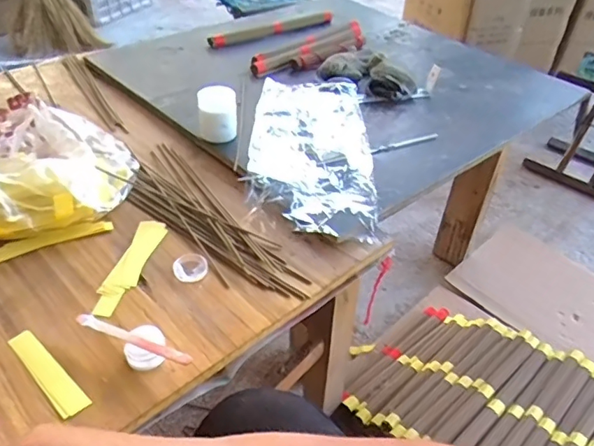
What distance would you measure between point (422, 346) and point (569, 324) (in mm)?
334

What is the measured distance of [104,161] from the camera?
0.702 metres

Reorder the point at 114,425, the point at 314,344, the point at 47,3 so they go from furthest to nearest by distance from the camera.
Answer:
the point at 47,3 > the point at 314,344 > the point at 114,425

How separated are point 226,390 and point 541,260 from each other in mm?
813

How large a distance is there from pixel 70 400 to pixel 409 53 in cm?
96.1

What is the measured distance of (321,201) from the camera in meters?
0.667

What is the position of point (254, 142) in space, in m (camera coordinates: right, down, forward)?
(-0.060, -0.114, 0.740)

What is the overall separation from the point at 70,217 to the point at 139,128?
0.262 metres

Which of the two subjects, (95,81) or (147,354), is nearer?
(147,354)

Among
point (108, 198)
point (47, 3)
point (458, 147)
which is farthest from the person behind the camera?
point (47, 3)

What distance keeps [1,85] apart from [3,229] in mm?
449

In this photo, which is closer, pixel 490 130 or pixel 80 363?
pixel 80 363

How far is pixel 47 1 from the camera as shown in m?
2.033

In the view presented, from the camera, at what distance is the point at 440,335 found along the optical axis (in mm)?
1026

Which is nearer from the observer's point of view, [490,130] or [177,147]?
[177,147]

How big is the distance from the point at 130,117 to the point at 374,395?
2.033 ft

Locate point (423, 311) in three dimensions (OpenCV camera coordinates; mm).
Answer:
(272, 190, 1118)

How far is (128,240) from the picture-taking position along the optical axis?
0.628 metres

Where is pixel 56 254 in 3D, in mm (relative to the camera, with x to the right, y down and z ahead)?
(-278, 37, 602)

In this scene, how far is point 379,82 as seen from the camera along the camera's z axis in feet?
3.059

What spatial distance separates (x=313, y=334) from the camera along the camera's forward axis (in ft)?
2.410

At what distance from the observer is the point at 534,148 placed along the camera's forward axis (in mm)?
1701

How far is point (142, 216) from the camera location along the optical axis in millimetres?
661
